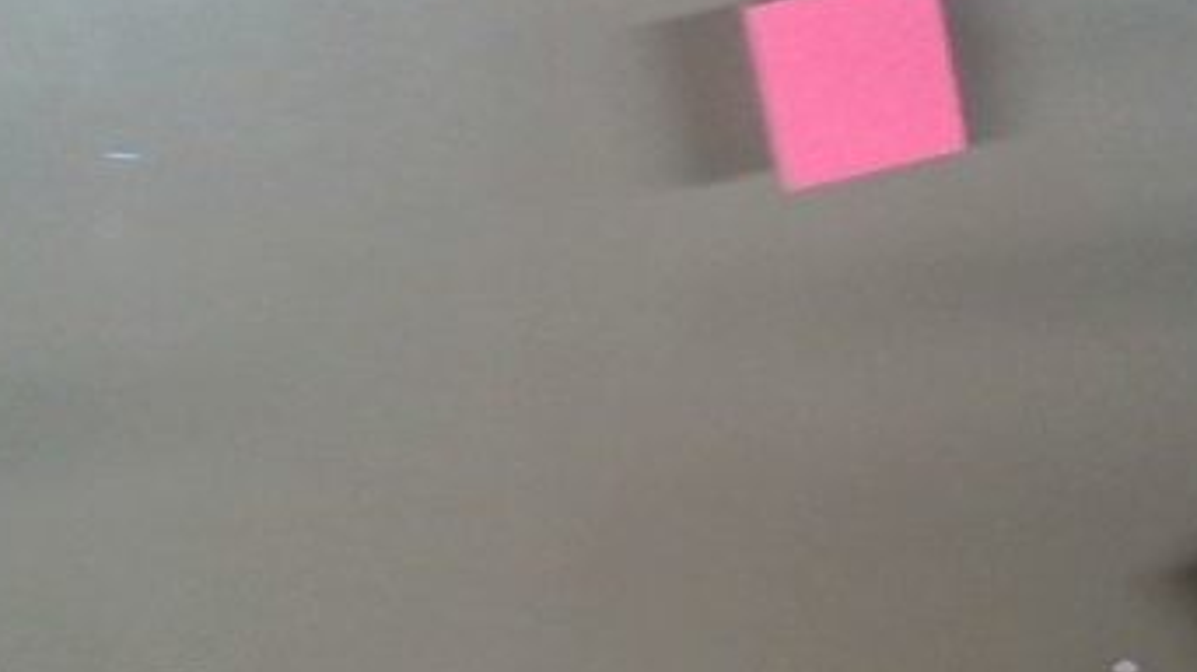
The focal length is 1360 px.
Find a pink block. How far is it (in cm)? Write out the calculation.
Position in the image: (848, 61)
Opposite edges: (764, 99), (951, 57)
Size in the image = sqrt((951 - 764)^2 + (99 - 57)^2) = 192 px
Actual size ≈ 6.1 cm
Distance from the camera = focal length * actual size / size in the image = 1360 * 6.1 / 192 = 43.2 cm
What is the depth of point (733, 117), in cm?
49.3
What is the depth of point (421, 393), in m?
0.513
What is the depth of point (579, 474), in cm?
52.2
